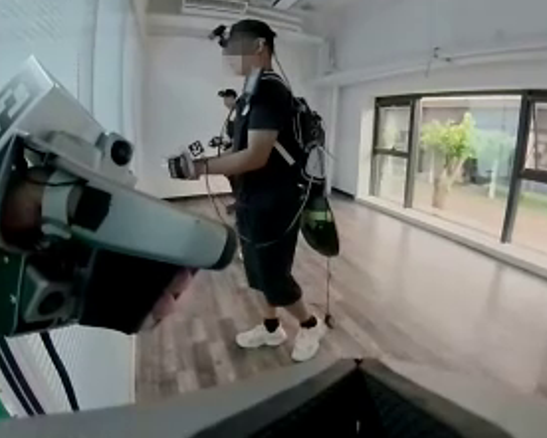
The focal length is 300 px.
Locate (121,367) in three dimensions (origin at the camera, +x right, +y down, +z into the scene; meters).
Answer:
(-0.813, 0.749, 1.487)

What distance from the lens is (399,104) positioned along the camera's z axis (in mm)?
3939

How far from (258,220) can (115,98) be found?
78.51 inches

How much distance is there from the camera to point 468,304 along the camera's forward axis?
1804 mm

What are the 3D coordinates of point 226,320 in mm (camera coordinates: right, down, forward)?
(-331, 678, 2052)

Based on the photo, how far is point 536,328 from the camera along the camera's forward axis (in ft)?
4.52

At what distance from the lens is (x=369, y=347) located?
5.247 feet

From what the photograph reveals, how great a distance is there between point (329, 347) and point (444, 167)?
295.8 centimetres

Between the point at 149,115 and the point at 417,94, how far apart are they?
3.96m

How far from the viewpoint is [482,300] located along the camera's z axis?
1.81 m

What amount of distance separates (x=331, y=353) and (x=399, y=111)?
11.997 feet

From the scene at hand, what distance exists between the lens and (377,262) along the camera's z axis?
267.4 cm

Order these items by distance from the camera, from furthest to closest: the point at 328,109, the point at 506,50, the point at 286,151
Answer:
1. the point at 328,109
2. the point at 506,50
3. the point at 286,151

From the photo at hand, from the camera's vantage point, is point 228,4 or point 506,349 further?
point 228,4

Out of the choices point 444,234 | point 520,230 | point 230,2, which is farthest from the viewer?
point 230,2

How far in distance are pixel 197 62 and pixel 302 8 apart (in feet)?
6.13

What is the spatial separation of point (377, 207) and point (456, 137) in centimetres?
168.1

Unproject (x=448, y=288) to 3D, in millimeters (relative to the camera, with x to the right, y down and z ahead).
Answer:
(1349, 569, 2054)

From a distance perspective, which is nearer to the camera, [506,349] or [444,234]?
[506,349]

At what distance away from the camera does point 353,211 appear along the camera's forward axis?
4488 mm

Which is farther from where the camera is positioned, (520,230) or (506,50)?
(520,230)

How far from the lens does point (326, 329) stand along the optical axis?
1826 millimetres

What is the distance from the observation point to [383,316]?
6.145 ft
